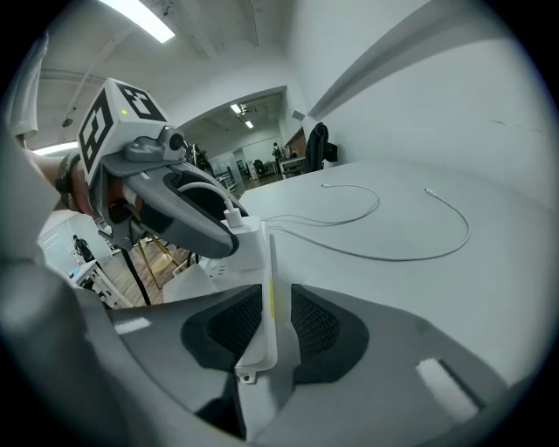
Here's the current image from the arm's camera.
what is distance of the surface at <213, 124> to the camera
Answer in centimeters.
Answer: 375.1
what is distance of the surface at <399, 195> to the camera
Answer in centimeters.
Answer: 24.8
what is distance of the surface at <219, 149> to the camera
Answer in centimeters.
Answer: 434.5
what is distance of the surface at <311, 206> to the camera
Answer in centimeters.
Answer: 32.5
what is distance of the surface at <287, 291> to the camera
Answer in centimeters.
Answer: 13.6
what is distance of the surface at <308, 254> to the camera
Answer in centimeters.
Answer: 18.0
